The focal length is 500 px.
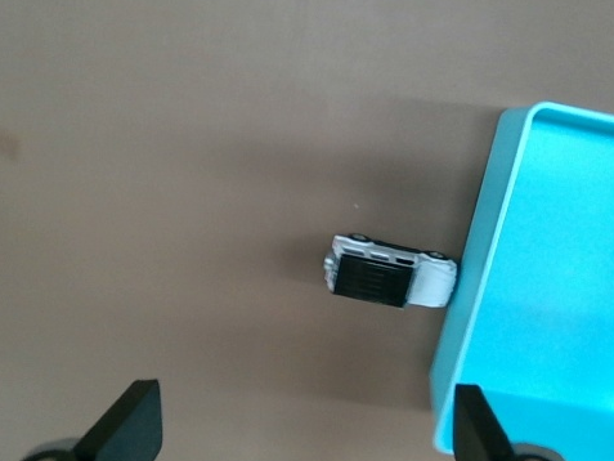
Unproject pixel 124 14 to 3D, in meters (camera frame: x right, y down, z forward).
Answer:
(-0.167, -0.197, 0.461)

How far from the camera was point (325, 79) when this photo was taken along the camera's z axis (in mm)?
461

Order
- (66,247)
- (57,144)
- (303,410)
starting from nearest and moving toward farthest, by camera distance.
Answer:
(57,144) → (66,247) → (303,410)

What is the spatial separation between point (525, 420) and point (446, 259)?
0.194 m

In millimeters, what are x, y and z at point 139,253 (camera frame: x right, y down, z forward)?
(-172, 23, 530)

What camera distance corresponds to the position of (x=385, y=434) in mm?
572

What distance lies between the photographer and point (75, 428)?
605 mm

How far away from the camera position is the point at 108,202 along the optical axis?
20.35 inches

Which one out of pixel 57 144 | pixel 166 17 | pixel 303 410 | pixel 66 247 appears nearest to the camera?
pixel 166 17

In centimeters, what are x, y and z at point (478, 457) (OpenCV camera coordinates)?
(4.1, 5.5, 11.9)

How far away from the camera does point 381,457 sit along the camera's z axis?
58.2cm

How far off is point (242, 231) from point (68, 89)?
21.2 cm

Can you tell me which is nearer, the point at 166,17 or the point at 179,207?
the point at 166,17

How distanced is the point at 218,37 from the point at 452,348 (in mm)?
359

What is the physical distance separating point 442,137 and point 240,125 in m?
0.194

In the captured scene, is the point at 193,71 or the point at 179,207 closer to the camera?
the point at 193,71

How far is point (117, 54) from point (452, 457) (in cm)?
56.0

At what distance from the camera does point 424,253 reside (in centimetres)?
48.9

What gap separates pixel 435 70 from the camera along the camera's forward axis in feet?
1.473

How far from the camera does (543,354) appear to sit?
0.524 meters

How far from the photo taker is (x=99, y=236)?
0.529 m

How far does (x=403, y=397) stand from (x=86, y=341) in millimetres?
355
